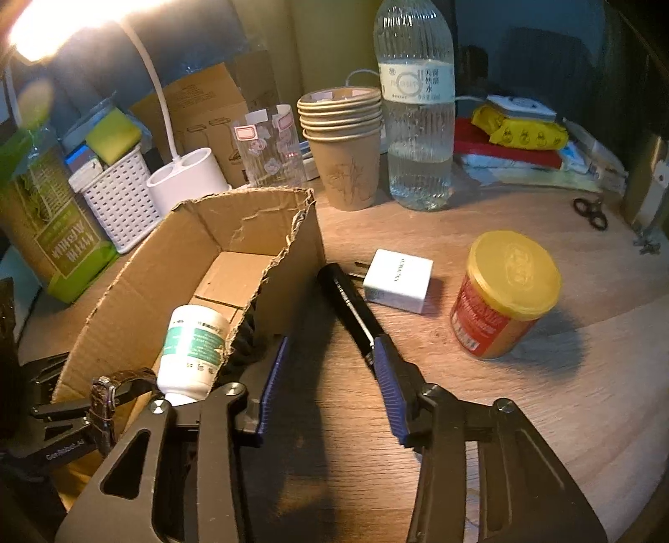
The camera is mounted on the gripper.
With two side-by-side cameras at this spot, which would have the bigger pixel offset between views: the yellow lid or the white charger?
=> the yellow lid
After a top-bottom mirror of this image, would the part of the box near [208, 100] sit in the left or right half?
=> left
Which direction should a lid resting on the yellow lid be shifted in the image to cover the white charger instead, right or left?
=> left
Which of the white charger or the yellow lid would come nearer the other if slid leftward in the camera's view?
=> the yellow lid
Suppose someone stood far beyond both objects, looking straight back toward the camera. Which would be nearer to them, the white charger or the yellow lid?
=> the white charger
